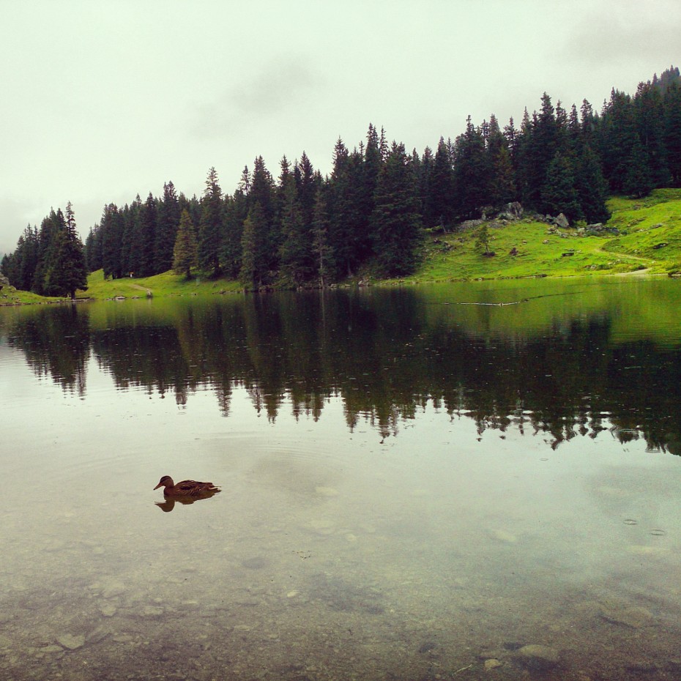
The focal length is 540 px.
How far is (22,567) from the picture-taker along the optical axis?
7.28m

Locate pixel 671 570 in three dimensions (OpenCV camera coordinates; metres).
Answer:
(3.92, 2.73, 6.39)

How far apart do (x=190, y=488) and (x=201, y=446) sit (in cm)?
322

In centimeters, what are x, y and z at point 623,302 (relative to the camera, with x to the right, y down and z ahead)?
(2084, -278, 3962)

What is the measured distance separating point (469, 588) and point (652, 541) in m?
2.75

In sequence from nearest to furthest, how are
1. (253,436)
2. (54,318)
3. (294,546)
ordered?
(294,546) < (253,436) < (54,318)

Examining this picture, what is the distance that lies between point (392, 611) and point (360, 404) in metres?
9.68

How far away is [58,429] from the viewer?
14766 millimetres

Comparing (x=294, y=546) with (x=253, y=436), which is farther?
(x=253, y=436)

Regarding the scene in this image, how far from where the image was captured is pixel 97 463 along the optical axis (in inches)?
463

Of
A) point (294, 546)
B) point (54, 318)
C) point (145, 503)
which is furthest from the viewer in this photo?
point (54, 318)

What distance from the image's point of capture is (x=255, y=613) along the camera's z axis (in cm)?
602

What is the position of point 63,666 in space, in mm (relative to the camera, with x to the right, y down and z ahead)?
(-2750, 3237, 5340)

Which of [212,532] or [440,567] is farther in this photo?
[212,532]

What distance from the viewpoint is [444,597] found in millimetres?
6137

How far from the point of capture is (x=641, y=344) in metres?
22.3

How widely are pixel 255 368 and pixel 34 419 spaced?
857 centimetres

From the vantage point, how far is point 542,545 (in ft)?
23.6

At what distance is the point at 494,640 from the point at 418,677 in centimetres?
95

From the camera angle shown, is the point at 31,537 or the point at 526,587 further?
the point at 31,537

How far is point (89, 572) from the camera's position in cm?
709

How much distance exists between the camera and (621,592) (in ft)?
19.9

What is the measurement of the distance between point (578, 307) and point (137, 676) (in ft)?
127
